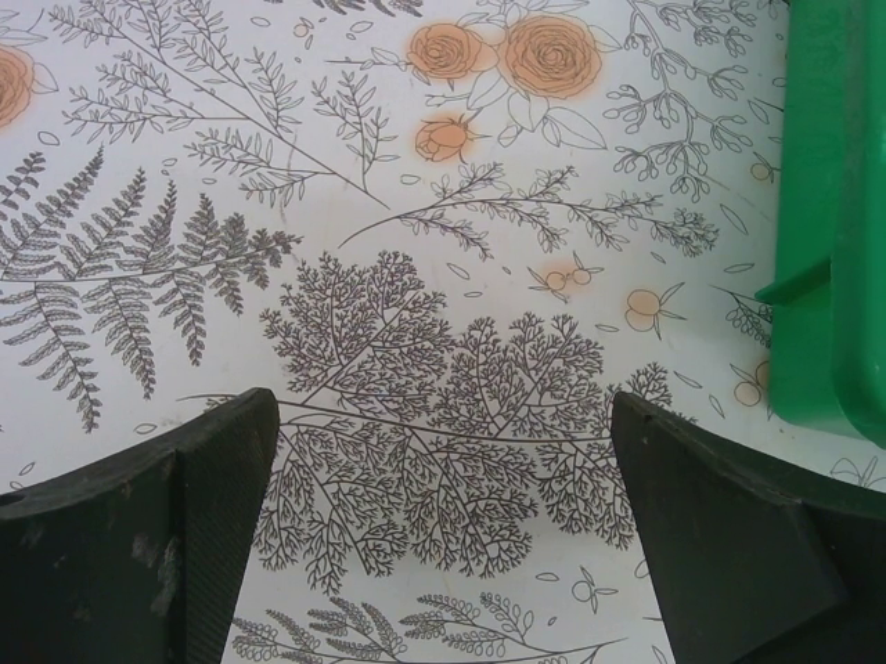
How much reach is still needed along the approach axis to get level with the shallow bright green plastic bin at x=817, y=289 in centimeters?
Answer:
2.5 centimeters
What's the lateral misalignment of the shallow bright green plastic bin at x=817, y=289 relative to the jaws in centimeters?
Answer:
right: 10.5 centimeters
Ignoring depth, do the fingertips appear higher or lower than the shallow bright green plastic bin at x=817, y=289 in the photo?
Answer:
lower
